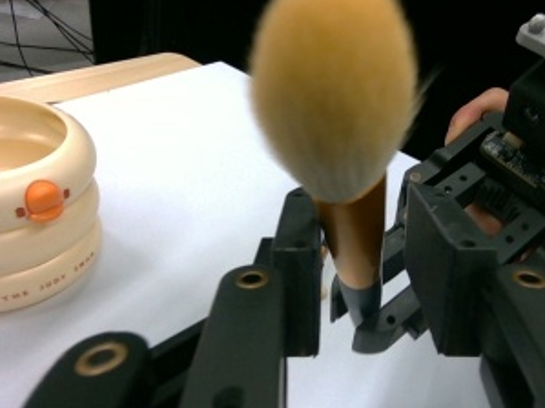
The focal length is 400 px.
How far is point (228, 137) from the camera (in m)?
0.44
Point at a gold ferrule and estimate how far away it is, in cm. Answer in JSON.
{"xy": [356, 239], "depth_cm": 8.8}
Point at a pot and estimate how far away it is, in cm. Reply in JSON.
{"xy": [2, 208], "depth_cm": 18.8}
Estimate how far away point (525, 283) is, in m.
0.07
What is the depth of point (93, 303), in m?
0.25
